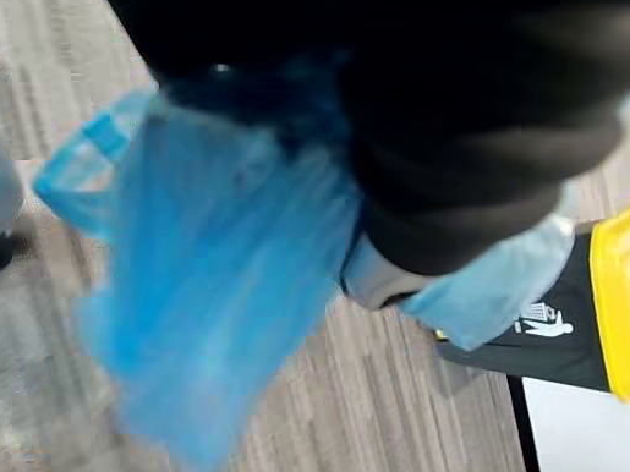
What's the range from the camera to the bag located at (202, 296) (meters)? About 0.107 meters.
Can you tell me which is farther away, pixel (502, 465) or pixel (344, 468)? Pixel (502, 465).
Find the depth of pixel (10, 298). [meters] About 0.473 meters.
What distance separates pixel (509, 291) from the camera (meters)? About 0.103 meters.
